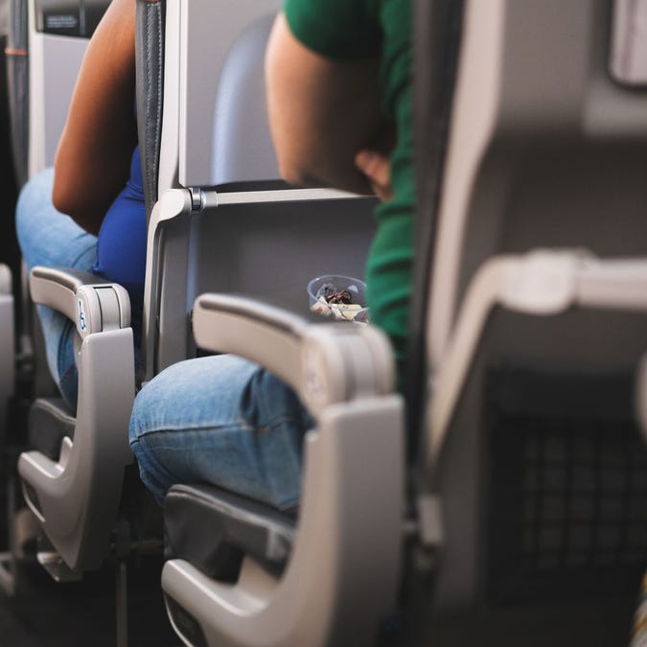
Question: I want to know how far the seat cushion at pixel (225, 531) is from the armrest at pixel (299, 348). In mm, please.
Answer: approx 342 mm

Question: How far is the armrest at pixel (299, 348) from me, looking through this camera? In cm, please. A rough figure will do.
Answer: About 207 cm.

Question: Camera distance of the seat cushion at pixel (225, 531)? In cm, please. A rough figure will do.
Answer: 229 cm.

